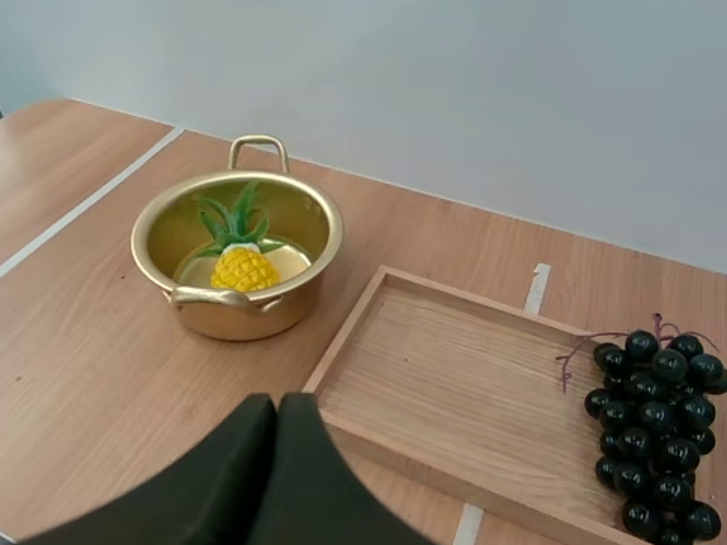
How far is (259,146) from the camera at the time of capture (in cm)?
67.1

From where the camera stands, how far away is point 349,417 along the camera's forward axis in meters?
0.410

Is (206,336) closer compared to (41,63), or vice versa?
(206,336)

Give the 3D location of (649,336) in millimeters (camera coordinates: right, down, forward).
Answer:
(198, 44, 410)

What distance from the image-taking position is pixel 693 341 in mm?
409

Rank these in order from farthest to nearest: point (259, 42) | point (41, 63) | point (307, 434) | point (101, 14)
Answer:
point (41, 63) > point (101, 14) > point (259, 42) > point (307, 434)

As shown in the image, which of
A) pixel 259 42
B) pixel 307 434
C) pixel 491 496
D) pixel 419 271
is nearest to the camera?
pixel 307 434

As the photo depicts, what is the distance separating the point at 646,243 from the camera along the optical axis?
55.8cm

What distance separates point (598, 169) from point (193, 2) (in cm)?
42.8

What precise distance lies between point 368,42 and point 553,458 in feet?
1.267

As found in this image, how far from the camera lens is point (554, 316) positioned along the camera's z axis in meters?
0.500

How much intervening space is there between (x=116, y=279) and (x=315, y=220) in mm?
185

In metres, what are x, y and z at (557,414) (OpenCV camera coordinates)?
(0.137, 0.101, 0.419)

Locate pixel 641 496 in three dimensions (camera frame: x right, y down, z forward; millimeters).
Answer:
(164, 132, 349)

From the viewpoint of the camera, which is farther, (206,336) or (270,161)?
(270,161)

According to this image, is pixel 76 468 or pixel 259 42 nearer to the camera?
pixel 76 468

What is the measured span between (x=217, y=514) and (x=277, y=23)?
56.4 centimetres

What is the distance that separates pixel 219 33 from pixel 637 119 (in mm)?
409

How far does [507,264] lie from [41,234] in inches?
17.56

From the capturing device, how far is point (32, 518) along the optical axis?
0.356m

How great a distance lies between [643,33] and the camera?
0.445m

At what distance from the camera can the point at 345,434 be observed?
0.389 m

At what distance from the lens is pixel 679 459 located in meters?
0.345
